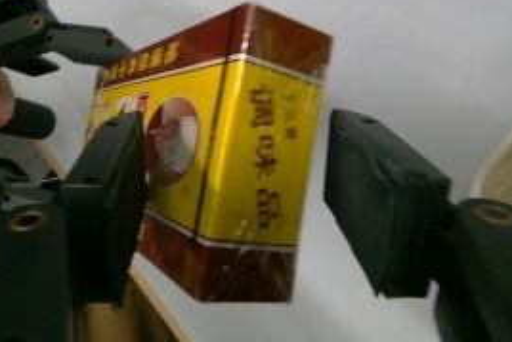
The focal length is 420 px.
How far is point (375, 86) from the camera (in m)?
0.24
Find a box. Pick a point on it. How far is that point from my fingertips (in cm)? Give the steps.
Where the fingertips would meet: pixel (234, 137), depth ≈ 11.2 cm
Box: pixel (224, 85), depth ≈ 9.0 cm
Forward = object depth - fingertip depth = 9.0 - 11.2 = -2.2 cm
Right of the fingertips ≈ -0.4 cm
Down from the fingertips ≈ -1.3 cm
Distance = sqrt(forward^2 + right^2 + down^2) = sqrt((-2.2)^2 + (-0.4)^2 + (-1.3)^2) = 2.6 cm
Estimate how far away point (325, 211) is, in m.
0.24
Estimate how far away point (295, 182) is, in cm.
9.2
